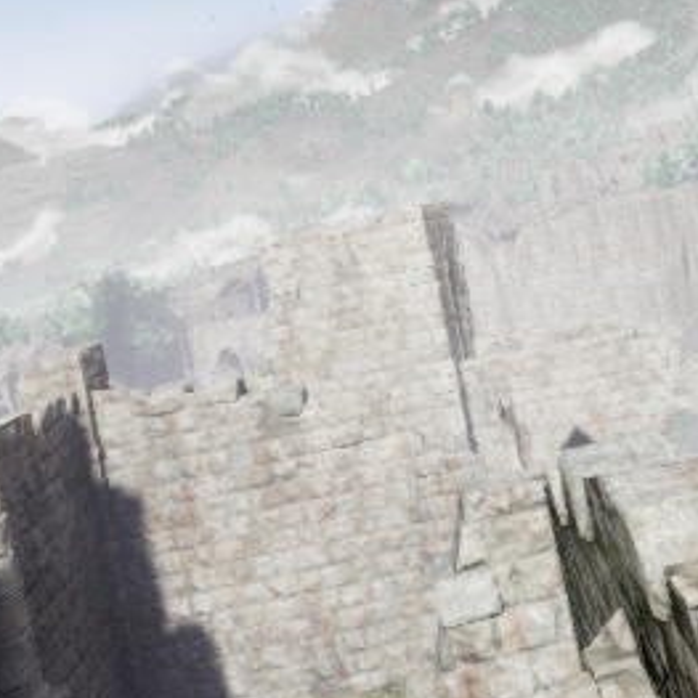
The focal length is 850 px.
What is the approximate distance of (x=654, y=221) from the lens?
46563 mm

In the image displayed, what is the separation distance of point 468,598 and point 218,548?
10.9m

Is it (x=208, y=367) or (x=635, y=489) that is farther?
(x=208, y=367)

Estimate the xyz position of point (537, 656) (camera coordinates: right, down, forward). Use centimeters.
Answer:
(206, 316, 949)

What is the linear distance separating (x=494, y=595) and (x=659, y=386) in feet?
49.6

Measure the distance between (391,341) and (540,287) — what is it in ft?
101

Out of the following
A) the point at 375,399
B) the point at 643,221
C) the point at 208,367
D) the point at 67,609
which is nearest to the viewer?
the point at 67,609

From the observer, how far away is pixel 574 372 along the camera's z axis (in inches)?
916

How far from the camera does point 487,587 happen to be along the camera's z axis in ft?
30.7

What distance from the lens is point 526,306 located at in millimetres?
52872

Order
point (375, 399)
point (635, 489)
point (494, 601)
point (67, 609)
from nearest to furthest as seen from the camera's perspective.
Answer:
1. point (635, 489)
2. point (494, 601)
3. point (67, 609)
4. point (375, 399)

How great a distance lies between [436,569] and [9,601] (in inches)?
317

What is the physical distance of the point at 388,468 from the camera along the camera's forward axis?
1885 cm

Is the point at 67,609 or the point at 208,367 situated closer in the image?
the point at 67,609

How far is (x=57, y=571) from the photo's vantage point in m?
17.5

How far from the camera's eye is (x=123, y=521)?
19572 millimetres

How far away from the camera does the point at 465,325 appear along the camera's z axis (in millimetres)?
26504

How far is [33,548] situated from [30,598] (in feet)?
2.74

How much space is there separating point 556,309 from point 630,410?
2916 cm

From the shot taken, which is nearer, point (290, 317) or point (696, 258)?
point (290, 317)

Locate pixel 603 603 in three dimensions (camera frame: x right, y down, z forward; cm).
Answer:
(180, 172, 610)

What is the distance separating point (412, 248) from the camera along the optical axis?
22547mm

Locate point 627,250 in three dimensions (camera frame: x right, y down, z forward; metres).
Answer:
(16.24, -5.73, 47.31)
